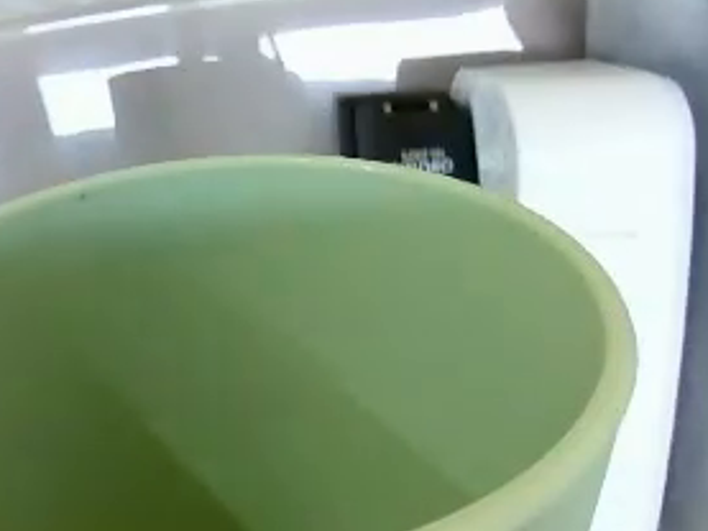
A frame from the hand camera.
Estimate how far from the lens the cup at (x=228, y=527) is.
about 5.7in
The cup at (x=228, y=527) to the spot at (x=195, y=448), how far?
about 0.6in
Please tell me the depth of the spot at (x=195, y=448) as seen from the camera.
about 5.5in
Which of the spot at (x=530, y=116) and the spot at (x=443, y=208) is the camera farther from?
the spot at (x=530, y=116)
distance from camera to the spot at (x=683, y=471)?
about 9.8in
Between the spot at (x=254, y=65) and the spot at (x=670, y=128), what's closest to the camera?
the spot at (x=670, y=128)
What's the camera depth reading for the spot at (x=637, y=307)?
about 9.1in
